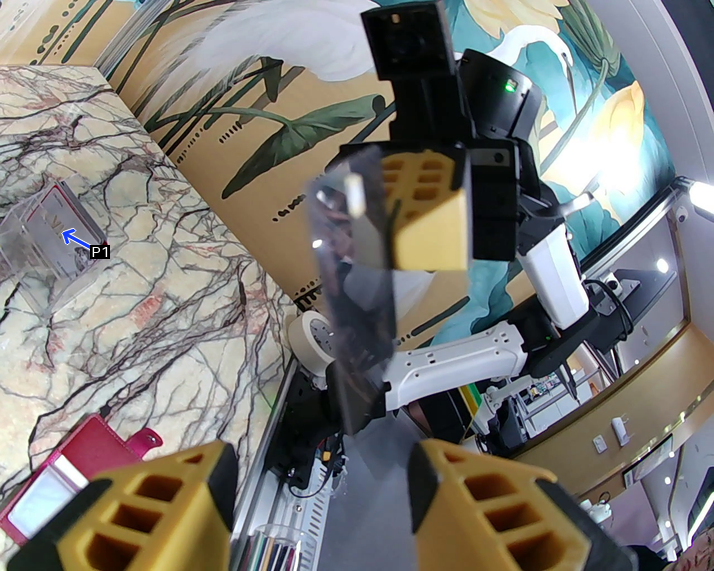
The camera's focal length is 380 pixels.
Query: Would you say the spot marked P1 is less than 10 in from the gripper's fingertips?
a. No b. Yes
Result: a
